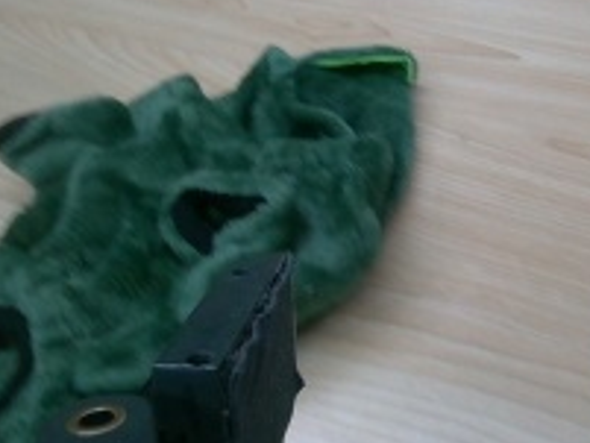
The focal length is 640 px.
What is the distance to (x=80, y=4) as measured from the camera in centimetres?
44.7

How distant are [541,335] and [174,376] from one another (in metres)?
0.155

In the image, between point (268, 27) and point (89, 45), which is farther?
point (89, 45)

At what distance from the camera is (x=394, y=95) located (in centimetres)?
26.8

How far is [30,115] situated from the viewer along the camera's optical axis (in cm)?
29.5

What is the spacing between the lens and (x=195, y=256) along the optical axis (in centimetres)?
22.4

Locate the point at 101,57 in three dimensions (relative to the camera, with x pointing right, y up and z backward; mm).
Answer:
(-107, 93, -393)

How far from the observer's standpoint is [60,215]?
0.259 m

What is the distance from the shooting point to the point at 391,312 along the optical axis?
21.8 cm

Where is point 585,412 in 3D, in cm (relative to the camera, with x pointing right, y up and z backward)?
(8.5, -5.6, -17.4)

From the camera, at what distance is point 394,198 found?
245 mm

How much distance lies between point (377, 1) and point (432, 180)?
0.151 meters

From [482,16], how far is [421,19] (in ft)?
0.107

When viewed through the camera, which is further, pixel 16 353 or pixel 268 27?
pixel 268 27

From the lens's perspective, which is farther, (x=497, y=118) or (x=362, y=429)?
(x=497, y=118)

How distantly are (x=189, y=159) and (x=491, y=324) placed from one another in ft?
0.468

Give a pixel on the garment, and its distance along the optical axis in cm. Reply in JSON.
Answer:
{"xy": [151, 259], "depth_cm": 23.7}

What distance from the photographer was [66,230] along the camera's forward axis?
0.247 m
